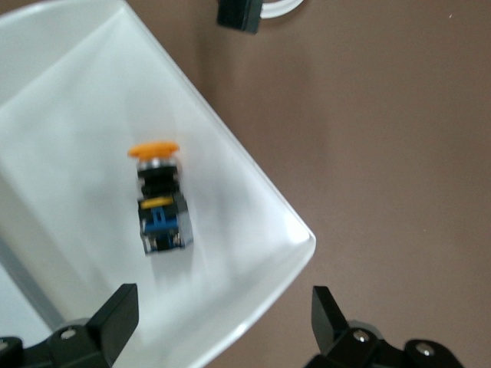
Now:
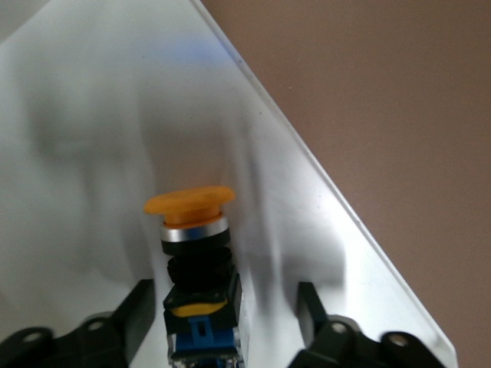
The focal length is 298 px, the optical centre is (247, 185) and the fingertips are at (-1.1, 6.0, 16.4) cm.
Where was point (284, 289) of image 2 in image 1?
[214, 214]
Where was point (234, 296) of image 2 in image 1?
[178, 200]
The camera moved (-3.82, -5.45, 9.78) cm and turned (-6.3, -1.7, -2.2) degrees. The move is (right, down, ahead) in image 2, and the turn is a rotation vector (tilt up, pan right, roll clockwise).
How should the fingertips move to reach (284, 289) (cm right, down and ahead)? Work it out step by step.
In image 1: (214, 214)
Lens distortion: small
Corrected for the turn = (214, 214) rotated by (6.3, 1.7, 2.2) degrees = (223, 180)
Parallax in y = 180 − 289 = -109 px
Pixels from centre = 180 − 185 = -5 px
Depth = (focal length × move down − pixels from centre × move ahead) / parallax = (298 × (-5.45) − (-5) × 9.78) / (-109) = (-1624.1 − (-48.9)) / (-109) = -1575.2 / (-109) = 14.5 cm
Right of the camera = (x − centre x) × depth / focal length = (284 − 247) × 14.5 / 298 = 1.8 cm
Down from the camera = (y − centre y) × depth / focal length = (289 − 185) × 14.5 / 298 = 5.1 cm
From the fingertips = (right, down, depth) − fingertips = (1.8, 5.1, 14.5) − (-1.1, 6.0, 16.4) = (2.9, -0.9, -1.9) cm
Would the fingertips close on that exact spot? maybe
